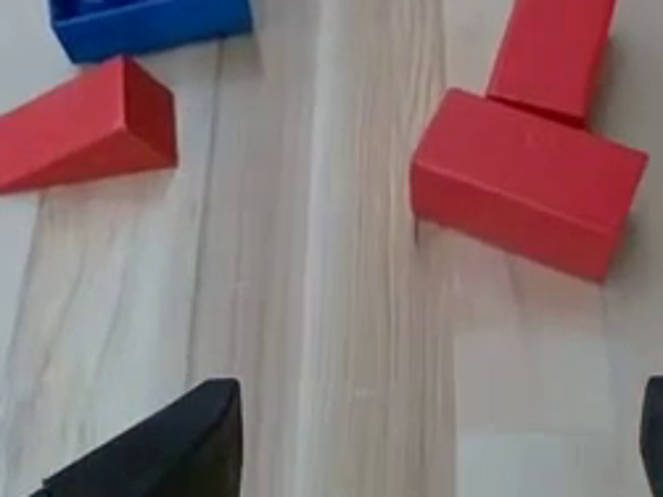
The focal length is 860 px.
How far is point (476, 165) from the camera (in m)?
0.237
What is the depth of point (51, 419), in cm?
24.3
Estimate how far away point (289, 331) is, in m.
0.250
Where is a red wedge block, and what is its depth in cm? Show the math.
Pixel: (93, 130)
Edges: (66, 83), (82, 180)
Size in pixels = √((82 − 66)² + (180 − 83)²) = 98 px
True size ≈ 3.1 cm
Depth = focal length × true size ÷ size in pixels = 860 × 3.1 ÷ 98 = 27.2 cm
